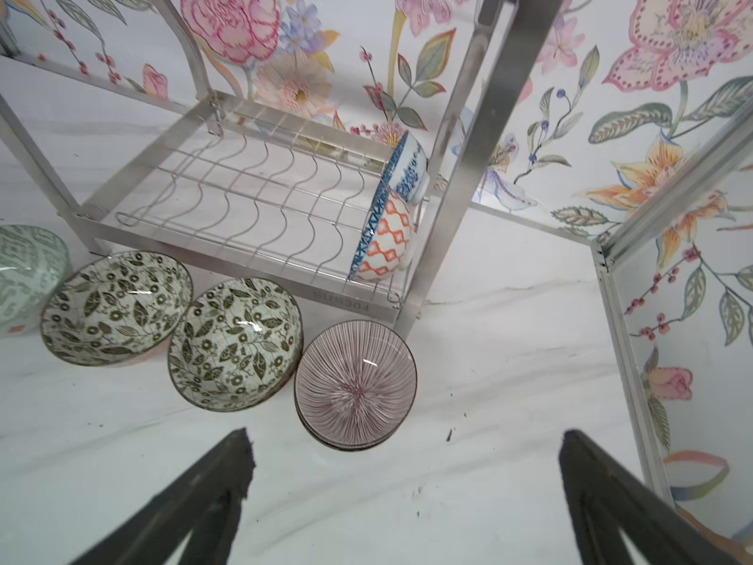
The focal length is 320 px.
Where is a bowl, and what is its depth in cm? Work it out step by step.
Position in the image: (118, 307)
Edges: (95, 261), (138, 356)
Size in the image = sqrt((138 - 95)**2 + (356 - 261)**2) = 104 px
Real size ~ 10.0 cm
Depth = focal length * real size / size in the image = 320 * 10.0 / 104 = 30.8 cm
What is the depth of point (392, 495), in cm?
31.1
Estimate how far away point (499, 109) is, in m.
0.19
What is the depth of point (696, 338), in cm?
43.7
